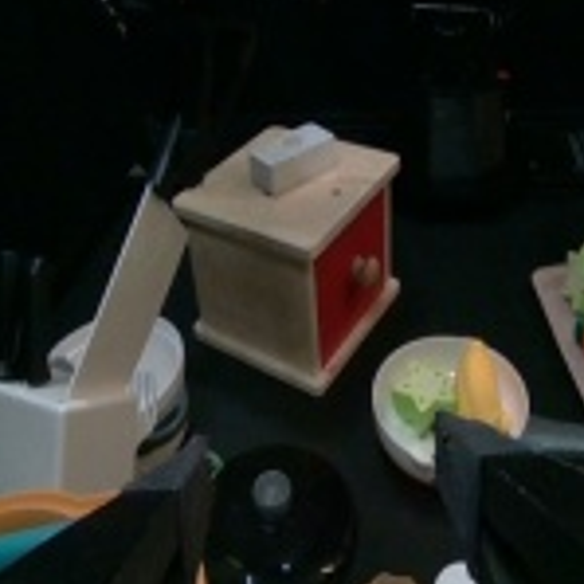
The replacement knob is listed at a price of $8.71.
**Question:** Of the holder seen at (56, 421) and point (68, 123), which is a longer way from the camera? Tell me briefly.
**Answer:** Point (68, 123) is farther.

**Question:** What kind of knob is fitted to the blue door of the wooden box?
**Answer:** The door is red, with a round knob.

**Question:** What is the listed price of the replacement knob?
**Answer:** The replacement knob is listed at $8.71.

**Question:** what is distance of point (413, 276) to the camera
Tell me briefly.
**Answer:** The camera is 55.8 centimeters from point (413, 276).

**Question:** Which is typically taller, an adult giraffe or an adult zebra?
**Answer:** An adult giraffe is typically taller than an adult zebra.

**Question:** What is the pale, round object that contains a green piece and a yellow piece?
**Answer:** It is a bowl.

**Question:** Taking depth into account, what's the distance between point (68, 123) and the holder seen at (56, 421)? Tell me briefly.
**Answer:** Approximately 42.0 centimeters.

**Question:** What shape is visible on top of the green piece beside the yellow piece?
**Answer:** A star shape

